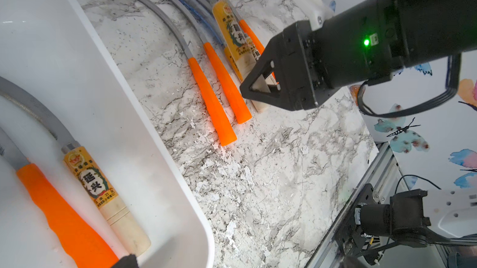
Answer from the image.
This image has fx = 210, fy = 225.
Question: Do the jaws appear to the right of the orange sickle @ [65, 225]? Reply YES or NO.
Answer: YES

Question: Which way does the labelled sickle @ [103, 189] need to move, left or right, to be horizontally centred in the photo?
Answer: right

